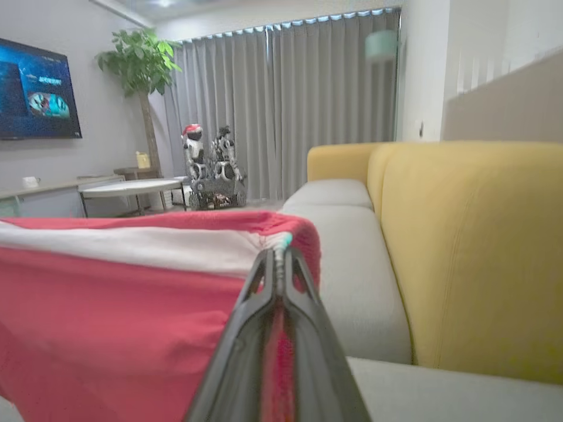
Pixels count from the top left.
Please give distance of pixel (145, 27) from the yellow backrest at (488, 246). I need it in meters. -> About 4.384 m.
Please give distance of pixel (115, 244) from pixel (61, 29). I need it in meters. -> About 3.483 m.
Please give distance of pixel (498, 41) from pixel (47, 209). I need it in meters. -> About 3.060 m.
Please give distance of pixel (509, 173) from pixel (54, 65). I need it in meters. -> About 3.275 m.
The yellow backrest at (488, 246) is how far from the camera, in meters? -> About 0.448 m.
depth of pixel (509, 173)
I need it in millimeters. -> About 442 mm.
